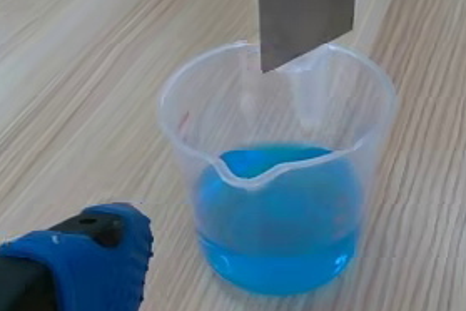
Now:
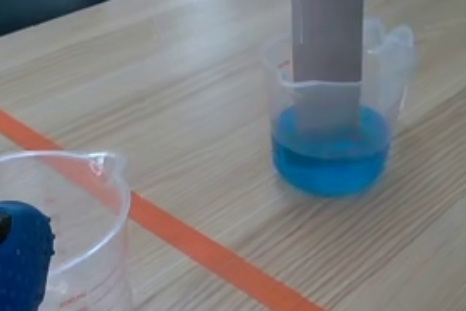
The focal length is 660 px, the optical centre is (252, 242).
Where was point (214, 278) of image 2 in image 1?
out of view
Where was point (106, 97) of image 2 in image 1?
out of view
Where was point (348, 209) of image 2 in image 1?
[339, 304]
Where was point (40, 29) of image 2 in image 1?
out of view
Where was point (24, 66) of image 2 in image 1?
out of view
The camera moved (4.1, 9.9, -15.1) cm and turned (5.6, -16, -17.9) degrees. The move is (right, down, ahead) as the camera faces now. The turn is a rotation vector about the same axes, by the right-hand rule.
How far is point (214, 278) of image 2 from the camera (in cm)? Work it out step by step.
Match in image 1: out of view, so can't triangulate
Estimated depth ≈ 36.9 cm
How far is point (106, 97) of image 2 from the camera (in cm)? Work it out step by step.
Match in image 1: out of view, so can't triangulate
Estimated depth ≈ 54.4 cm
